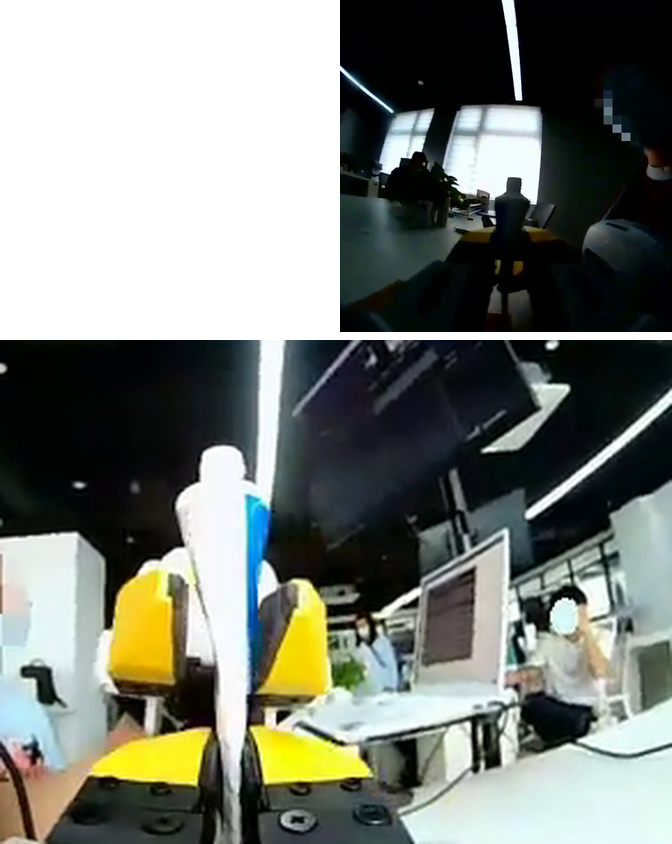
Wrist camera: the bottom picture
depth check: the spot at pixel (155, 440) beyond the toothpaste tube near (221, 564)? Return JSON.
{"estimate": true}
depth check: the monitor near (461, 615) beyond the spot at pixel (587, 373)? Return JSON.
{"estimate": false}
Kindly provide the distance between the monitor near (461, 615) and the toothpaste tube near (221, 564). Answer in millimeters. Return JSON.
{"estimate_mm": 750}
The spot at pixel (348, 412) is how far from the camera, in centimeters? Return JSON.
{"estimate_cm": 95.9}
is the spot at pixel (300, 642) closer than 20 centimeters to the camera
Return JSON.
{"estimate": true}
